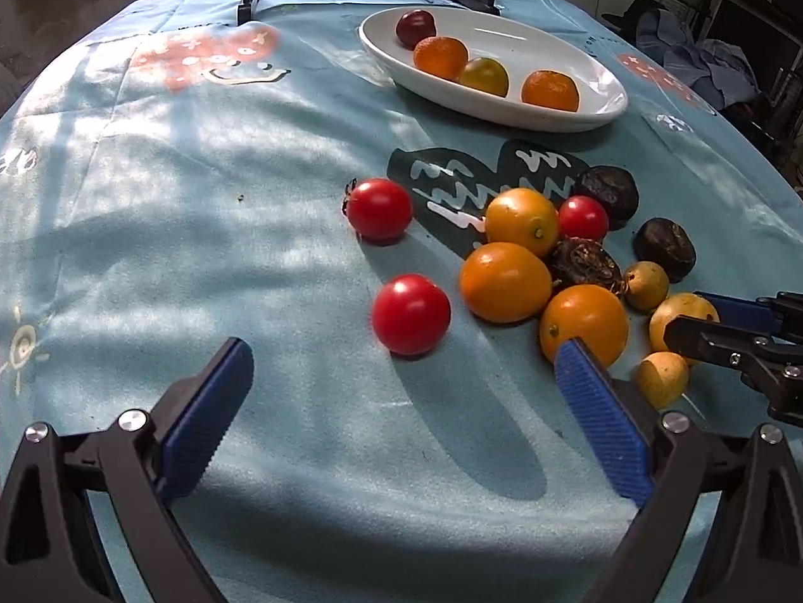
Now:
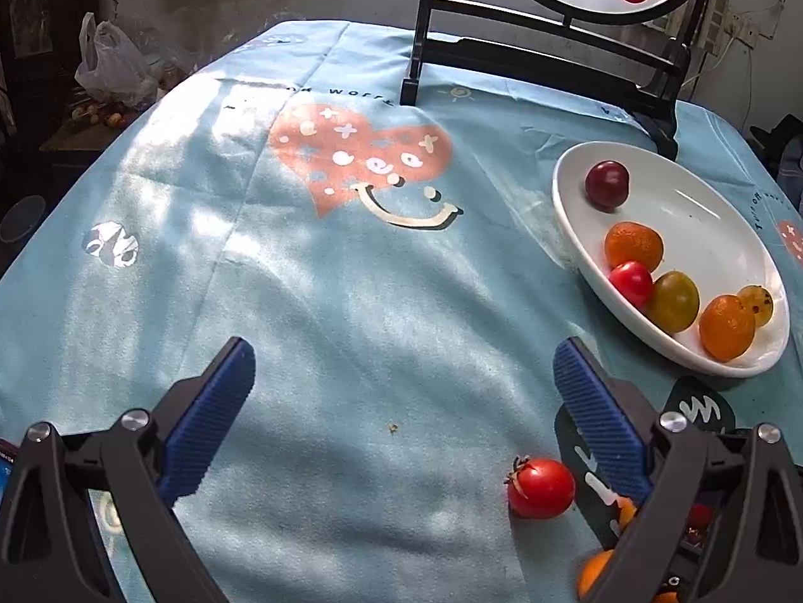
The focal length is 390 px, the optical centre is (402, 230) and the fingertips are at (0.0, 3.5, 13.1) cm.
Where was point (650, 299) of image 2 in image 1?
[453, 77]
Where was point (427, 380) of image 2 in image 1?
[265, 160]
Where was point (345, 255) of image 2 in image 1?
[195, 110]
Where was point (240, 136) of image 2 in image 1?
[109, 67]
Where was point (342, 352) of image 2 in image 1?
[195, 160]
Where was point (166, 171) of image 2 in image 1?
[53, 105]
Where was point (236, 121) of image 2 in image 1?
[104, 61]
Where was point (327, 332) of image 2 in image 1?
[182, 151]
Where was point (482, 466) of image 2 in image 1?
[323, 210]
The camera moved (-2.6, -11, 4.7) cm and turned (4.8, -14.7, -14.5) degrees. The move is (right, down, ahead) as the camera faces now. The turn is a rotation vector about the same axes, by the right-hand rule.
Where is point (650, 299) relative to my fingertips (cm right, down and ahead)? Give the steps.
Same point in image 1: (453, 77)
Lens distortion: too large to triangulate
Depth by eye ≈ 21.1 cm
Right of the camera ≈ 15.9 cm
Down from the camera ≈ 4.4 cm
Offset = (right, down, depth) − fingertips = (15.9, 4.4, 21.1) − (0.0, 3.5, 13.1) = (15.9, 0.9, 8.0) cm
If I closed now, would that point be between the fingertips? no
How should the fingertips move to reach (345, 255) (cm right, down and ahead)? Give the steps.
Same point in image 1: (195, 110)
Lens distortion: too large to triangulate
Depth by eye ≈ 23.9 cm
Right of the camera = (x − centre x) × depth / focal length = (345 − 402) × 23.9 / 390 = -3.5 cm
Down from the camera = (y − centre y) × depth / focal length = (255 − 230) × 23.9 / 390 = 1.5 cm
Offset = (right, down, depth) − fingertips = (-3.5, 1.5, 23.9) − (0.0, 3.5, 13.1) = (-3.5, -2.0, 10.8) cm
If I closed now, would that point be between the fingertips? no
